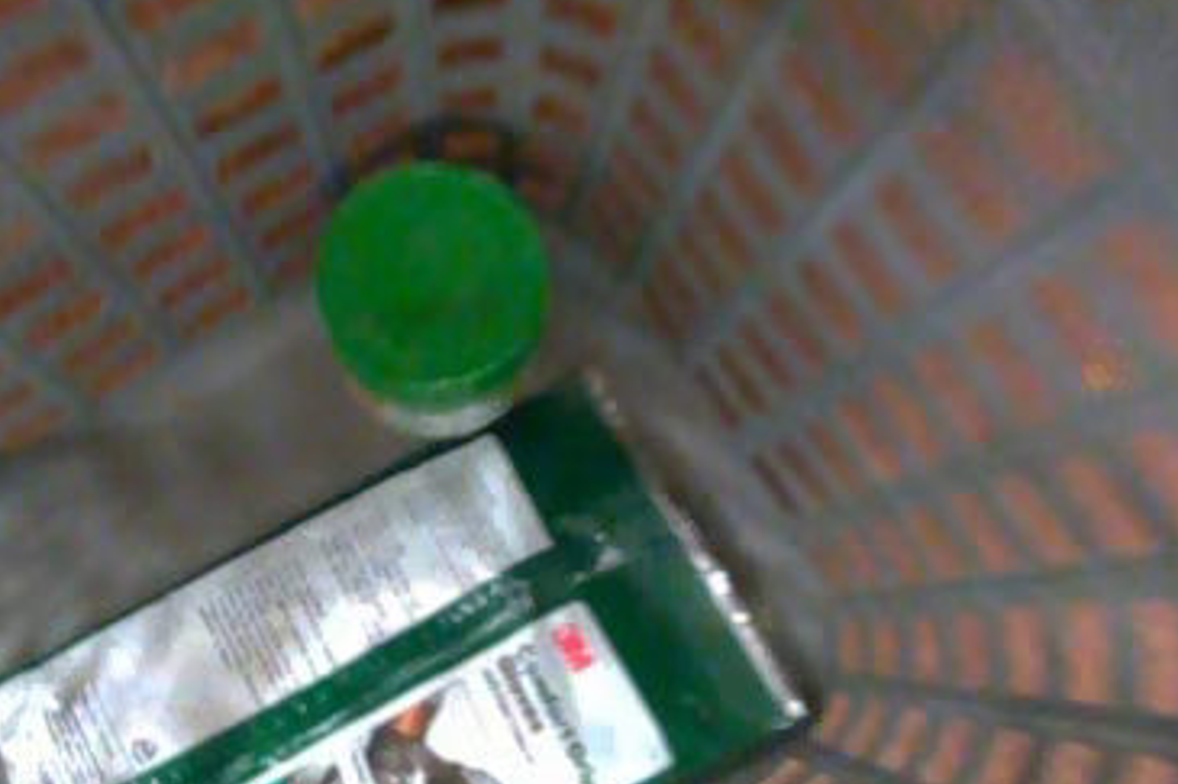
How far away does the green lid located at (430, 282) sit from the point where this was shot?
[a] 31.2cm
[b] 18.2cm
a
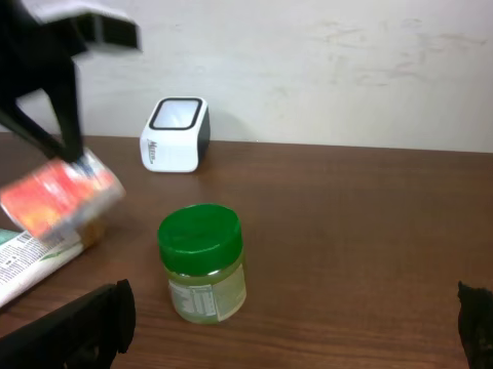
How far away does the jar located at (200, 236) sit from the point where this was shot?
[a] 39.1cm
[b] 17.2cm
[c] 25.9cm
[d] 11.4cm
c
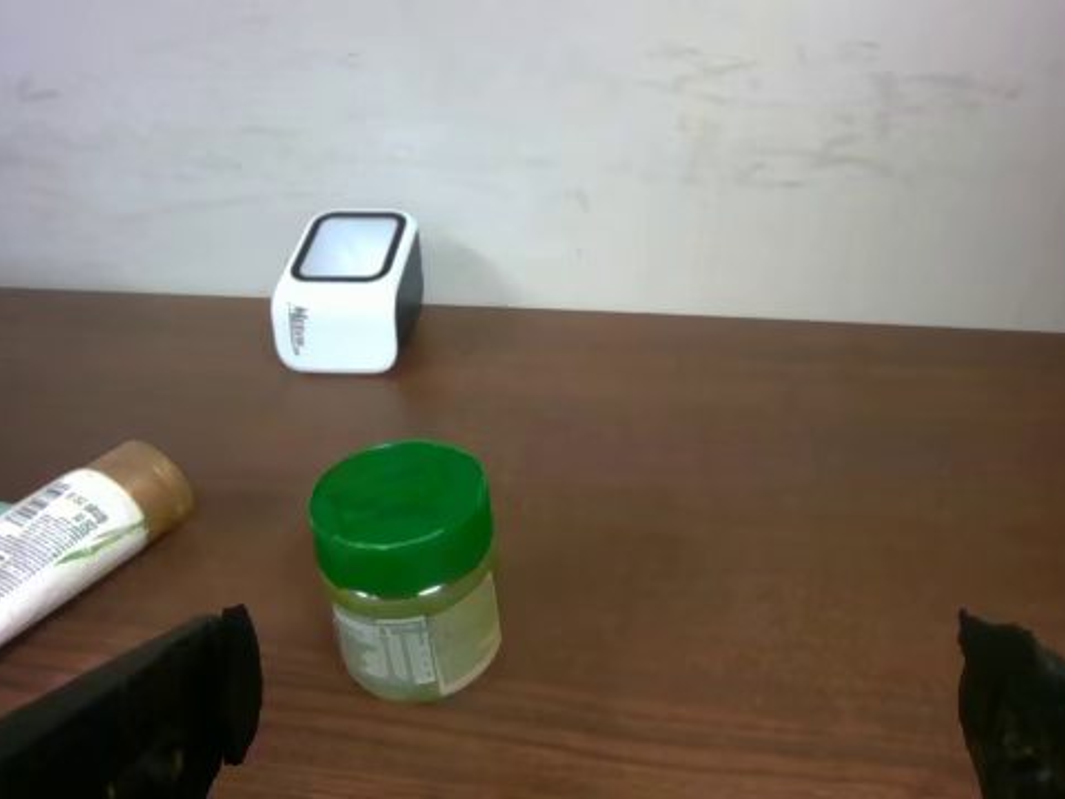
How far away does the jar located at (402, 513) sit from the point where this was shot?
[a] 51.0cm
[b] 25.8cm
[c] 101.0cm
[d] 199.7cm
b
